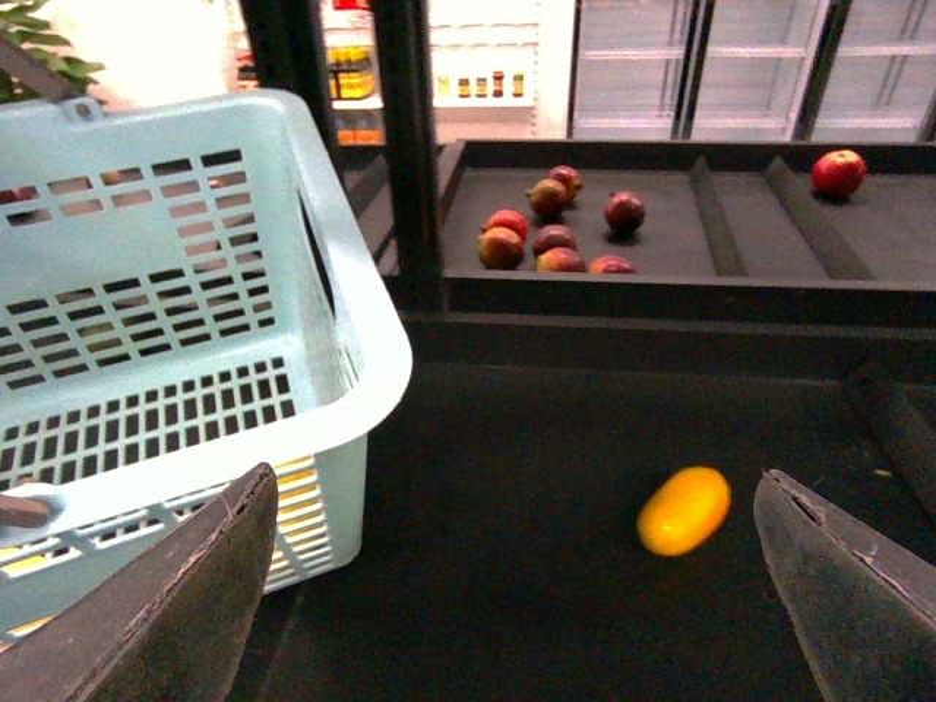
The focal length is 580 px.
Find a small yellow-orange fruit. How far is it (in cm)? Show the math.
Position in the image: (685, 509)
Edge pixels: (646, 550), (722, 474)
Apparent span = sqrt((722 - 646)^2 + (550 - 474)^2) = 107 px
True span: about 10.7 cm
Depth = focal length * true span / apparent span = 580 * 10.7 / 107 = 58.0 cm
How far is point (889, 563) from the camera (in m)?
0.075
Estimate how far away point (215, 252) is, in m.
0.419
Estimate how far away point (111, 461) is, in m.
0.409
